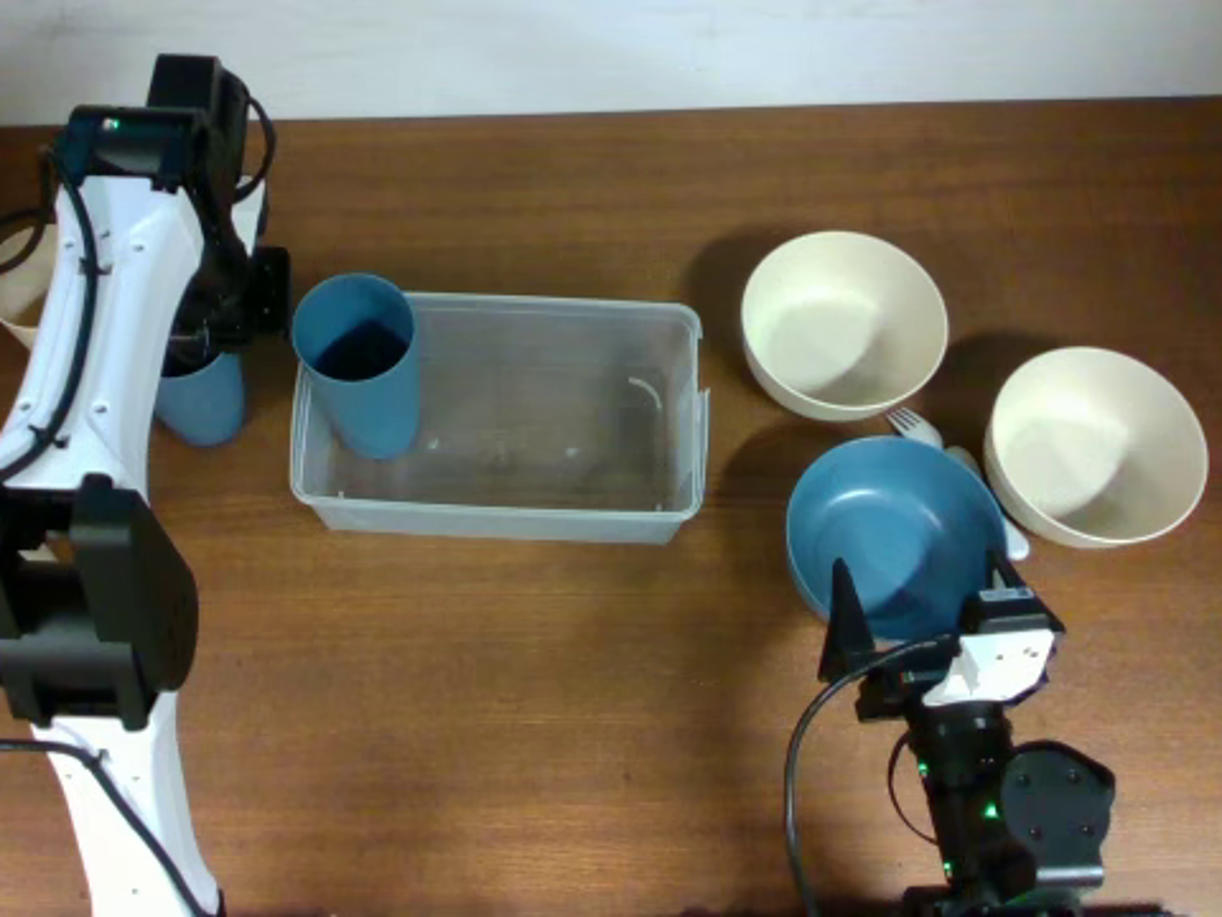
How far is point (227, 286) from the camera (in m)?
0.732
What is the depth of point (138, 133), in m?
0.603
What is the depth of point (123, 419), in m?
0.534
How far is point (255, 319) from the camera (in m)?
0.775
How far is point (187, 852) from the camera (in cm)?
66.5
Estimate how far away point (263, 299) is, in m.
0.780
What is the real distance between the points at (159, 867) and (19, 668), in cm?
15.2
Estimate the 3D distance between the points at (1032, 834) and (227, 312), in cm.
56.0
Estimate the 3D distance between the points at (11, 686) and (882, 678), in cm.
48.4
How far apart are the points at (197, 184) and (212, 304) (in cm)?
13.5
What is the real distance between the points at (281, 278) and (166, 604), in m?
0.305
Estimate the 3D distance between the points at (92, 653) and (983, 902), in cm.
48.9
